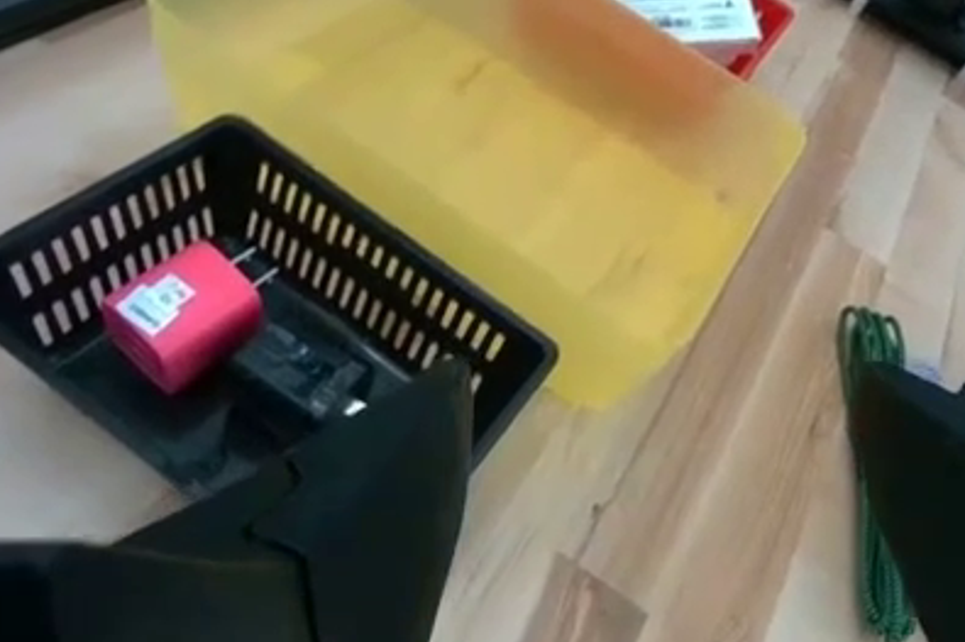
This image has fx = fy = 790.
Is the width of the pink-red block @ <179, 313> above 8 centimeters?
no
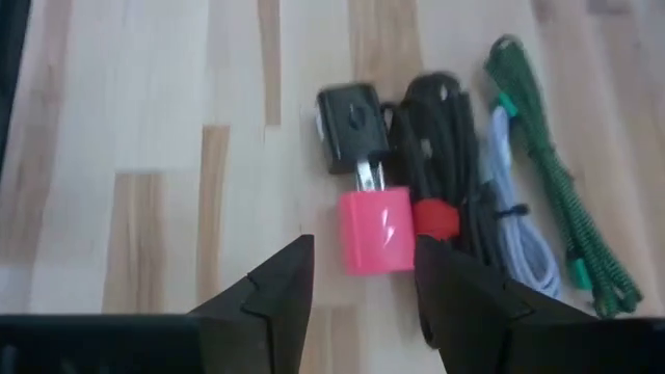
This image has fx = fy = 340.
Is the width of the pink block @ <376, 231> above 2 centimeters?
yes
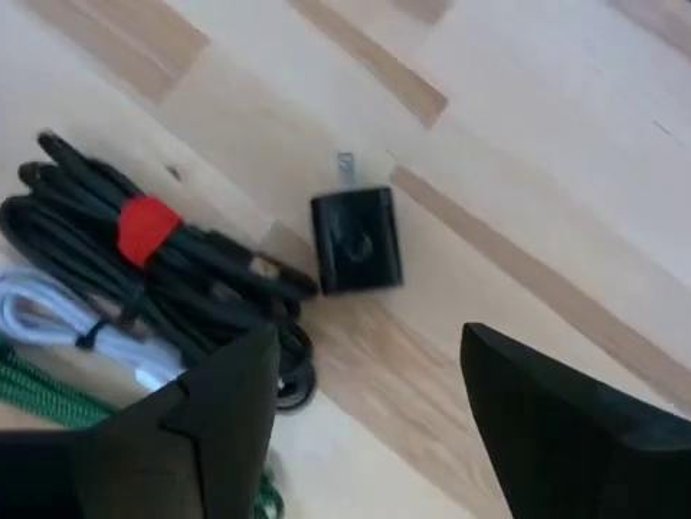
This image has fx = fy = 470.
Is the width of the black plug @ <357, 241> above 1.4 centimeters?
yes
